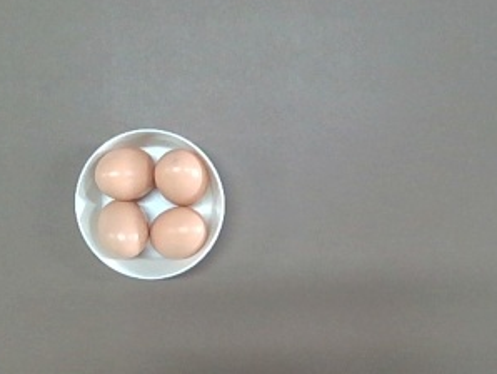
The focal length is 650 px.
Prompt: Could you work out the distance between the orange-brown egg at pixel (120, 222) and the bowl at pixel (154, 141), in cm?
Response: 7.4

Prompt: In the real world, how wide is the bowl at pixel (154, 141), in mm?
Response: 120

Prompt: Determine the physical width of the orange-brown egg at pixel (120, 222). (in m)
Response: 0.040

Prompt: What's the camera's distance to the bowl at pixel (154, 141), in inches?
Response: 20.9

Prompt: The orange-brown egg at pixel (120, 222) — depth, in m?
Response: 0.516

